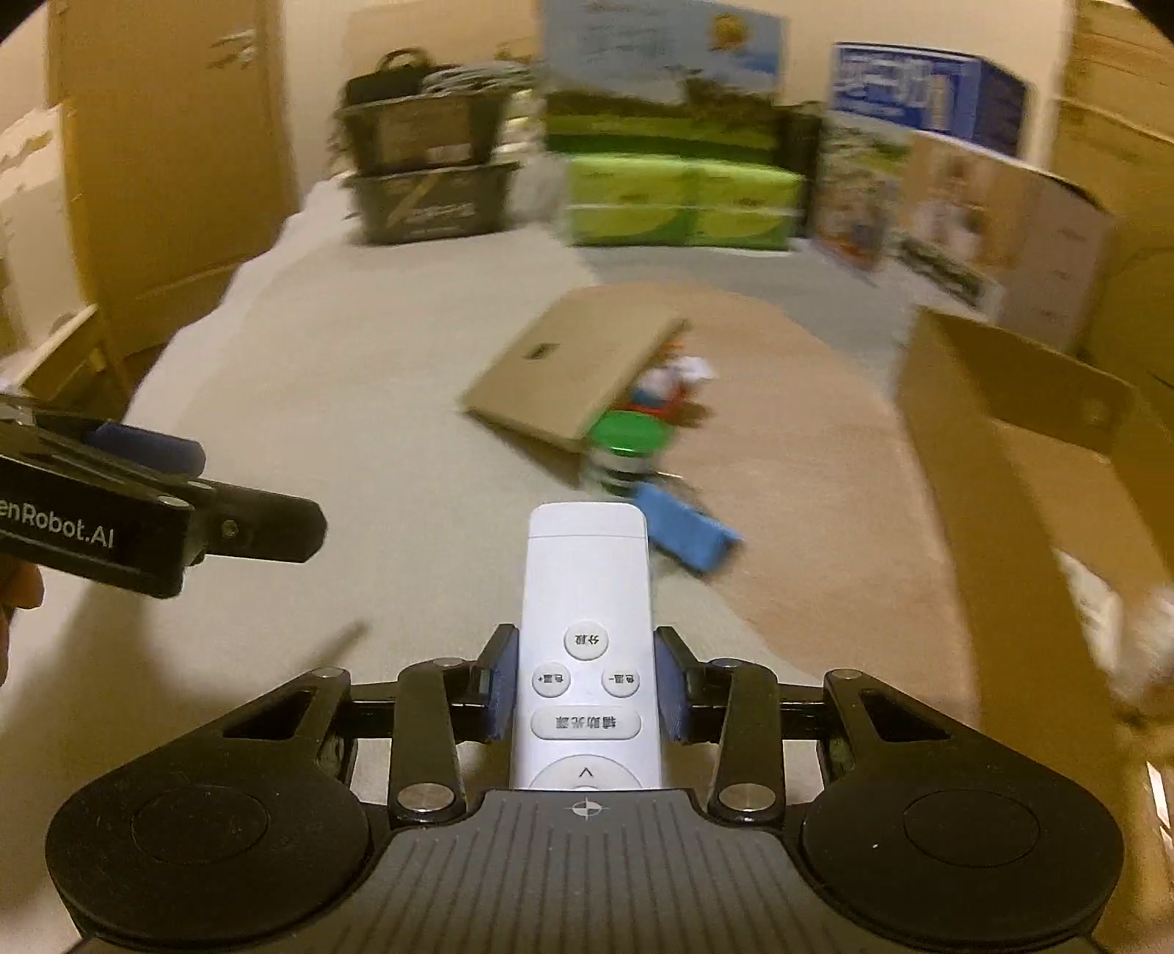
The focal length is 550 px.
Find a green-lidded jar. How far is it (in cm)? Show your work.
Location: (625, 442)
Edge pixels: (587, 443), (658, 462)
Apparent span = √((658 − 587)² + (462 − 443)²) = 73 px
True span ≈ 2.9 cm
Distance = focal length × true span ÷ apparent span = 550 × 2.9 ÷ 73 = 21.8 cm
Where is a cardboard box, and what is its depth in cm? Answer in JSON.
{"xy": [996, 230], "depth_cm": 25.2}
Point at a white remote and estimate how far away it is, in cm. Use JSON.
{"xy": [585, 713], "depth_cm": 11.7}
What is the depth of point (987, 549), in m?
0.174
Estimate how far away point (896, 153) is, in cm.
39.2
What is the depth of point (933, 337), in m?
0.246
